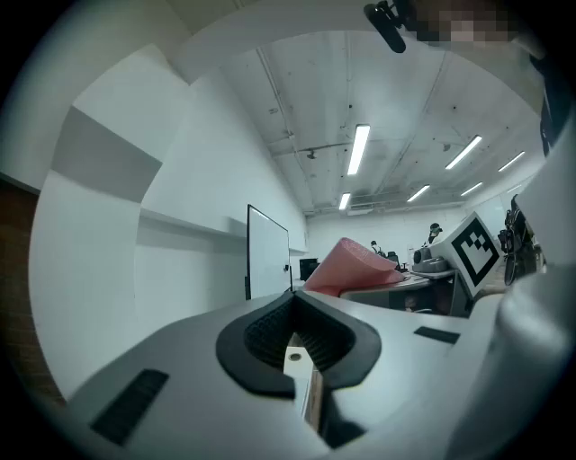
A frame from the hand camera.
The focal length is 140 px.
Query: How much more remote from the camera is point (337,223) than point (292,206)? Roughly is fine. Write numbers in words.
Result: one hundred eighty-three centimetres
Query: If I drew a straight line from point (234,119) to point (367,218), how long would it be? Roughly is fine. Write numbers in words.
Result: five hundred seventy centimetres
Query: Depth of point (174,299) from the viewer? Roughly is fine. Write numbers in words.
Result: fifty-nine centimetres
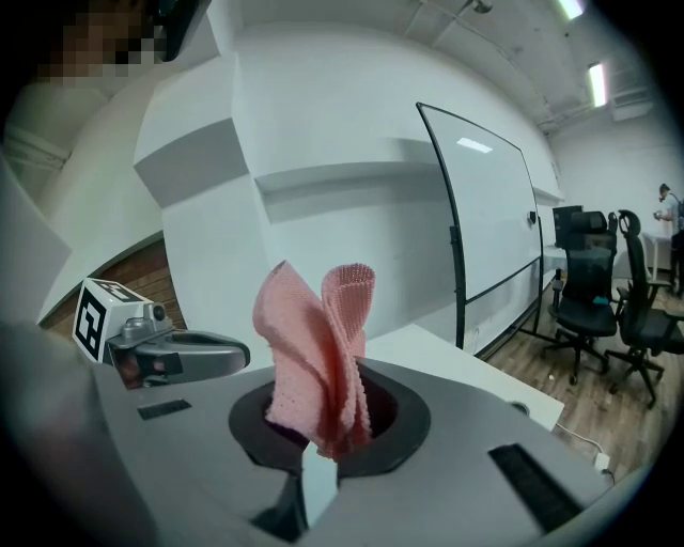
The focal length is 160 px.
Query: If I drew a straight line from point (239,177) to point (229,209), how long would it be? Roughly is fine. Write numbers in words.
Result: twelve centimetres
Query: Depth of point (239,177) from the viewer? Roughly is fine. Write numbers in words.
Result: forty-five centimetres
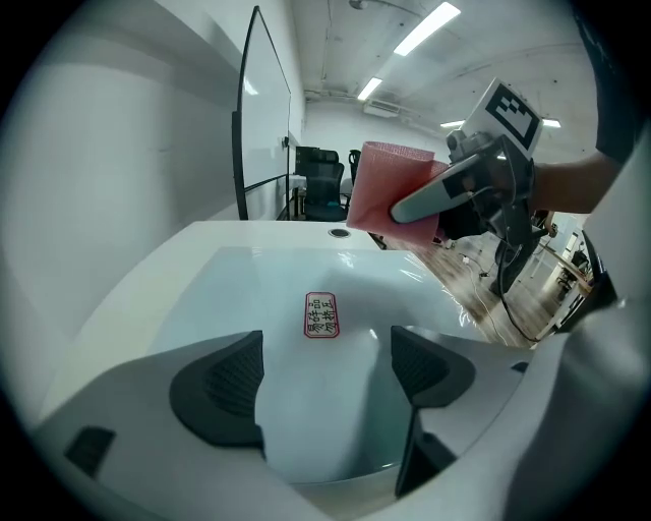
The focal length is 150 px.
Query: If I drew a straight line from point (316,266) to point (253,353), how long would it be? Roughly is fine. Write numbers in words.
Result: fourteen centimetres
Query: Depth of point (242,256) from the viewer? Roughly is fine. Write numbers in words.
Result: twenty centimetres
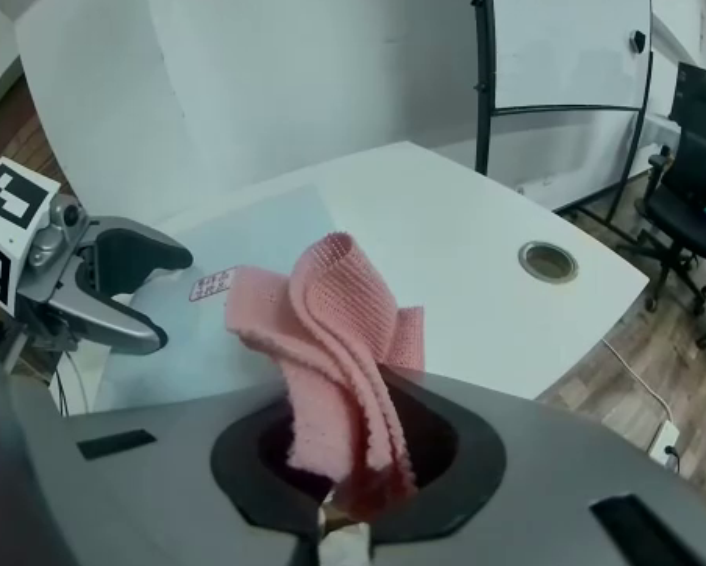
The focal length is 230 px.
Query: If I drew a straight line from point (556,122) to point (497,91), how long would it be? Roughly is fine. Write numbers in words.
Result: eighty-four centimetres
Query: Depth of point (477,224) from the viewer? Roughly is fine. Write numbers in words.
Result: twenty-seven centimetres
